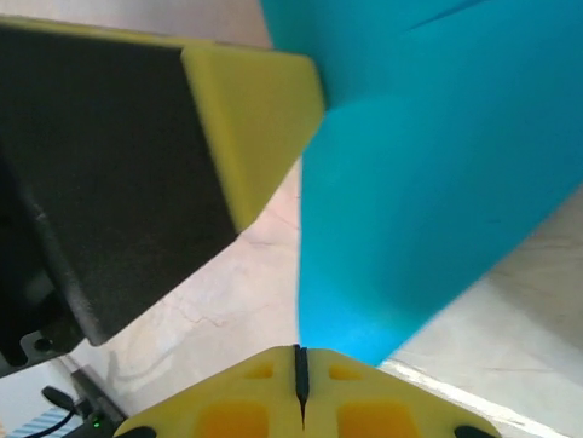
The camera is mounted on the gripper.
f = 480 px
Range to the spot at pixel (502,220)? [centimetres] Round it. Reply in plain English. Measured from the camera, the spot at pixel (502,220) is 9 centimetres away.
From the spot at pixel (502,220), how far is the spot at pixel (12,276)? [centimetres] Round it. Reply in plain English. The Euclidean distance from the spot at pixel (502,220) to the spot at pixel (12,276) measures 9 centimetres.
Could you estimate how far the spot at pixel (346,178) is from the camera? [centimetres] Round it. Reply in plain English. From the lens, the spot at pixel (346,178) is about 12 centimetres away.
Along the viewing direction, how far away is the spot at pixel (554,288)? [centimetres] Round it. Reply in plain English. The spot at pixel (554,288) has a depth from the camera of 9 centimetres.
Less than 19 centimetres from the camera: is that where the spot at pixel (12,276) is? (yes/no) Yes.
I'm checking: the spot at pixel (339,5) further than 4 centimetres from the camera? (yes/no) Yes.
